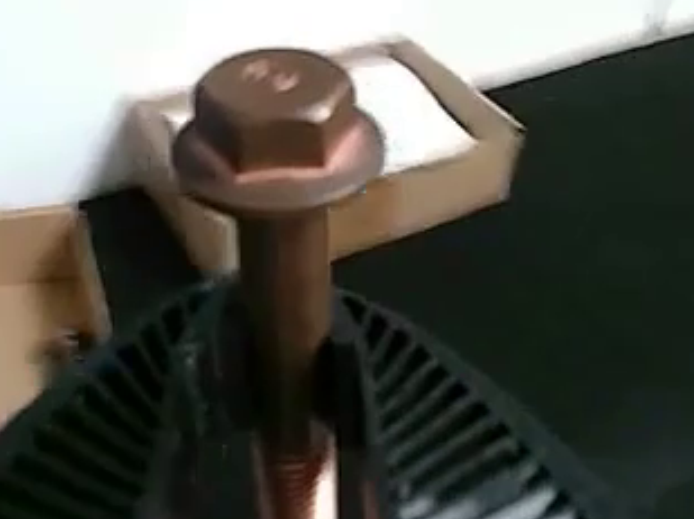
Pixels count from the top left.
dist the copper bolt seen at (x=284, y=248) to the surface at (x=113, y=387)? Tell me briefly.
=> Roughly 2.3cm.
Say which is more distant from the camera: the surface at (x=236, y=488) or the copper bolt seen at (x=284, y=248). Answer in a sentence.
=> The surface at (x=236, y=488) is more distant.
Is the surface at (x=113, y=387) or the surface at (x=48, y=311) the nearer one? Tell me briefly.
=> Going with the surface at (x=113, y=387).
Tell me: the surface at (x=542, y=358) or the surface at (x=441, y=466), which is nearer the camera? Answer in a sentence.
=> That would be the surface at (x=441, y=466).
Estimate the distance from the camera to the surface at (x=524, y=376). Tell me briefly.
=> 48.0cm from the camera.
how far away is the surface at (x=39, y=106) from the camera in this shot
Tell me briefly.
=> 50.9cm, roughly.
